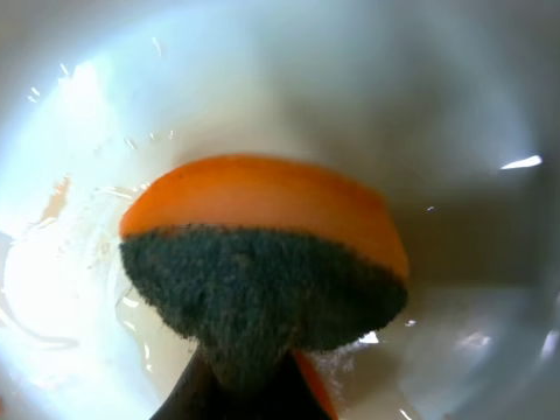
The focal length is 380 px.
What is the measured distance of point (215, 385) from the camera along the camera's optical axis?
0.208ft

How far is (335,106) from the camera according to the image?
8.8cm

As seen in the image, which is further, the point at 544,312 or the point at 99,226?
the point at 544,312

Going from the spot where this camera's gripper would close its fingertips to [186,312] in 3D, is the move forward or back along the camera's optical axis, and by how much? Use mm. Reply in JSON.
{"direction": "back", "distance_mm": 23}

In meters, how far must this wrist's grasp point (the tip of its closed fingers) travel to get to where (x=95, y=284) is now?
0.04

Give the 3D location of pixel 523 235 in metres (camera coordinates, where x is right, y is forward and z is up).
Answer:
(0.063, 0.104, -0.007)

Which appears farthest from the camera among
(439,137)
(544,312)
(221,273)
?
(544,312)

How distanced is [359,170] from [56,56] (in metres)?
0.07

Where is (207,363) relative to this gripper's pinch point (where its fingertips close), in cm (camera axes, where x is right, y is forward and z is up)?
(-0.4, -2.5, 0.5)

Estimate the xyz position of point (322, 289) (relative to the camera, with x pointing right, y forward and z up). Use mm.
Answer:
(8, 76, -16)

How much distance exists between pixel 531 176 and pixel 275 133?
64mm

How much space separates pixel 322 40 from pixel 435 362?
98mm

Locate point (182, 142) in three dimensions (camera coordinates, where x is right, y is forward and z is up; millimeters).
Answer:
(-23, 88, 16)

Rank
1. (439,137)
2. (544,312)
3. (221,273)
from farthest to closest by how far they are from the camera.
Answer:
(544,312)
(439,137)
(221,273)

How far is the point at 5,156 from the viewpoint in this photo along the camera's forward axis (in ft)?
0.28

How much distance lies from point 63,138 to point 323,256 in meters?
0.07

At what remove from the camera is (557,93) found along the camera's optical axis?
8.7cm

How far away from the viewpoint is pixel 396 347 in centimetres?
11.5

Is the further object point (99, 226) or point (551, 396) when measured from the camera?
point (551, 396)

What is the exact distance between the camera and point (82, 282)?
0.322 ft

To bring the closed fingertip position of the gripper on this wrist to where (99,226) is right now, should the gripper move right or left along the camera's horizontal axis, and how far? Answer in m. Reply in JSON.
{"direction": "left", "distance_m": 0.036}

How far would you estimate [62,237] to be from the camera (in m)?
0.09

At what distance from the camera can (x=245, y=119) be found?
87mm

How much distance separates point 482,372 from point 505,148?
0.228ft

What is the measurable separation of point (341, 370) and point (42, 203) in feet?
0.31

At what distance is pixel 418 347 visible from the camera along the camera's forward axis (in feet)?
0.38

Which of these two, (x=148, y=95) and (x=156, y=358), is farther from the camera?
(x=156, y=358)
